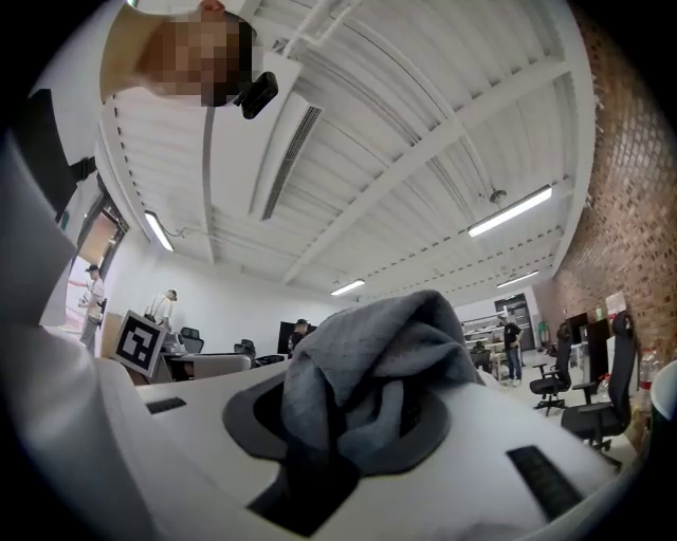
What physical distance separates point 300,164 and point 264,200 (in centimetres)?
53.2

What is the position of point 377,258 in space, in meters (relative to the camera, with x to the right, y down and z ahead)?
(0.702, -0.253, 3.147)

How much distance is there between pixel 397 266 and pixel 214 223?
360.9cm

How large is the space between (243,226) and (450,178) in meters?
3.001

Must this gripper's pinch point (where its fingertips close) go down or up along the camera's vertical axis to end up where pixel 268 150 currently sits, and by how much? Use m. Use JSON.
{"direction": "up", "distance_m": 1.053}

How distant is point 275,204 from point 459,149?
2020 mm

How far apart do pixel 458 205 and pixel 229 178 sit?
2.698 meters

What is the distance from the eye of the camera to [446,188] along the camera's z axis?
5.116 feet

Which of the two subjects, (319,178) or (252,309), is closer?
(319,178)

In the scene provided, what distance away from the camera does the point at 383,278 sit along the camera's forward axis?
3860mm

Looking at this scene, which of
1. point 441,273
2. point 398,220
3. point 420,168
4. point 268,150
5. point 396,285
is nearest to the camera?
point 268,150

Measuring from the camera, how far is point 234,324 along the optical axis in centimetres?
306.5

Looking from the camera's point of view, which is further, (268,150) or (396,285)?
(396,285)

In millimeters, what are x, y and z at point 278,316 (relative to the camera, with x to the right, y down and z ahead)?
(-1598, 1149, 3745)

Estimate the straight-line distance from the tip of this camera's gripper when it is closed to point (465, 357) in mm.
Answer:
83

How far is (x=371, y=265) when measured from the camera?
344.0 cm

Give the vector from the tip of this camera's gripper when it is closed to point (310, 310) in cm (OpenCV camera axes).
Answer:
(-88.6, 105.0, 421.5)

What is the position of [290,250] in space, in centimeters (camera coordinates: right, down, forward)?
(-102.0, -39.2, 301.2)

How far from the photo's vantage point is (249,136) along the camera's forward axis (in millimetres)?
897

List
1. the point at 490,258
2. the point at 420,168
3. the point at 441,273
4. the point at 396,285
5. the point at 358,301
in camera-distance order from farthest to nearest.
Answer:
the point at 358,301
the point at 396,285
the point at 441,273
the point at 490,258
the point at 420,168

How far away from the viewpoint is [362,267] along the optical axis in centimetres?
354.6

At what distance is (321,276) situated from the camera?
13.114ft

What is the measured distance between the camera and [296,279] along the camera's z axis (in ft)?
13.788

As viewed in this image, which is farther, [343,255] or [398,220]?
[343,255]

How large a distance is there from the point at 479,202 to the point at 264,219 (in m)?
2.795

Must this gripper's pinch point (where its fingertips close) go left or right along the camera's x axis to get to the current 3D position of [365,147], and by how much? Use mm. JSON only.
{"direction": "right", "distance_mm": 226}

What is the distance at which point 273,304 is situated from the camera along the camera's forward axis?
3.758m
